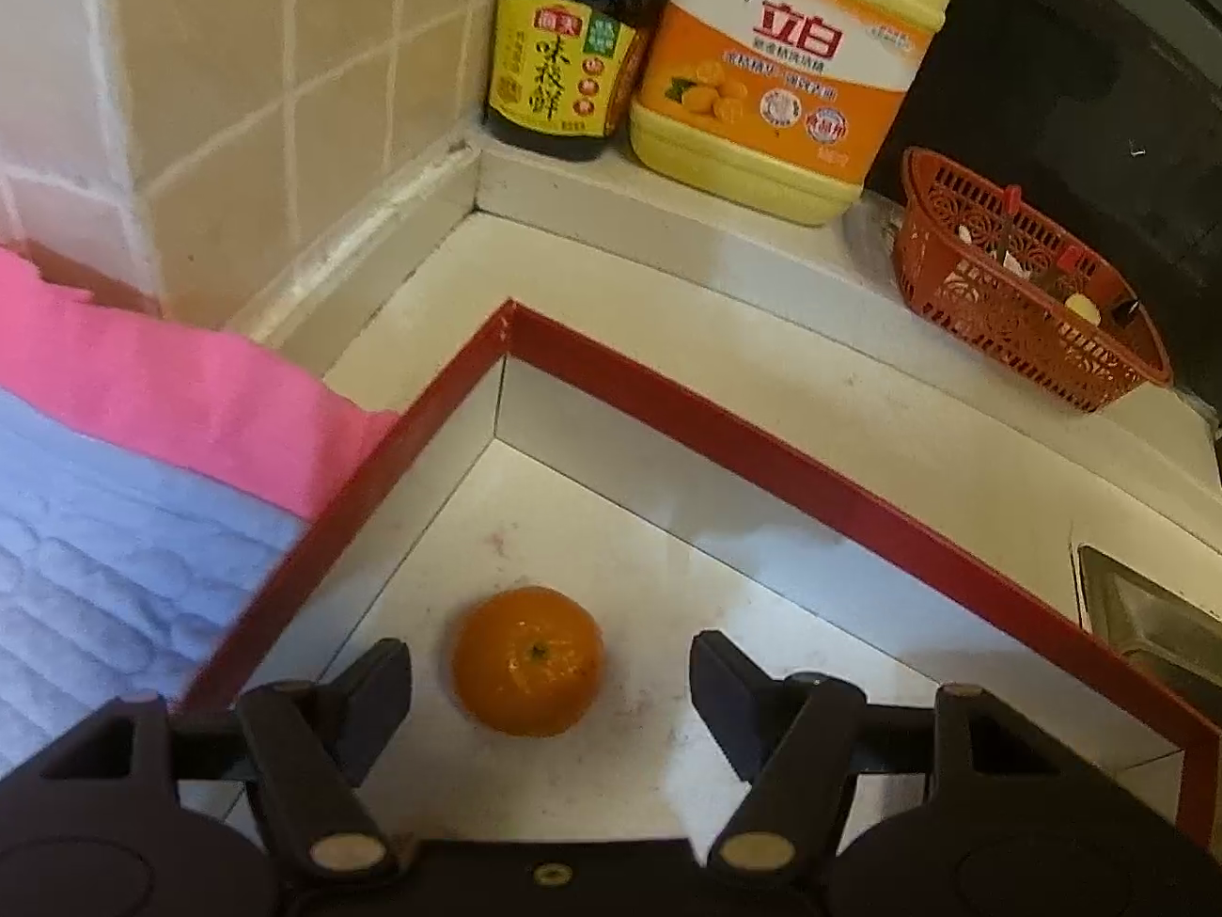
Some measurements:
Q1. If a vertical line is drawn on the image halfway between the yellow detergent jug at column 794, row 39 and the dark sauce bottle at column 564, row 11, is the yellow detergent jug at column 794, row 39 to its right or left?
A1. right

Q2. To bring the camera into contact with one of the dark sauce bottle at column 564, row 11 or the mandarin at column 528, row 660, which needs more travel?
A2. the dark sauce bottle

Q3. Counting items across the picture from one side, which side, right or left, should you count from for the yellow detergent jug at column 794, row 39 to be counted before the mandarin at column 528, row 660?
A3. right

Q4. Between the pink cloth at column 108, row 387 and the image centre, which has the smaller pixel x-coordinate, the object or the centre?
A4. the object

